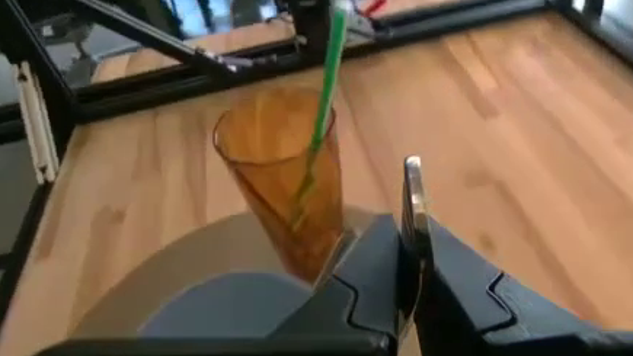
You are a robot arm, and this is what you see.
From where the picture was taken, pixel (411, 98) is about 0.599 m away.
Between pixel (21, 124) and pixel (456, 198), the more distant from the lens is pixel (21, 124).
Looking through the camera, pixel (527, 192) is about 0.453 m away.
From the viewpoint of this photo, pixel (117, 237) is 0.523 m away.
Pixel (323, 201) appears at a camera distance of 0.365 m.
